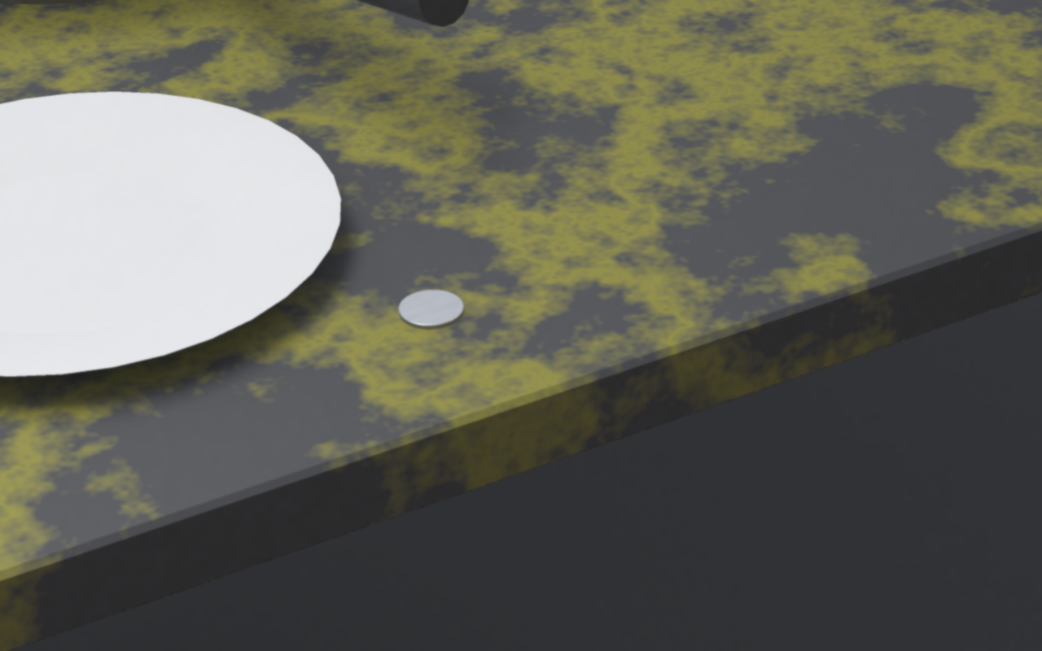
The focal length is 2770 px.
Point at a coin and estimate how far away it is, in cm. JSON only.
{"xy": [431, 309], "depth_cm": 93.0}
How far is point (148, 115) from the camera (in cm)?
102.7
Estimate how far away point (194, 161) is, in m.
1.006
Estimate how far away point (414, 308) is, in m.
0.930
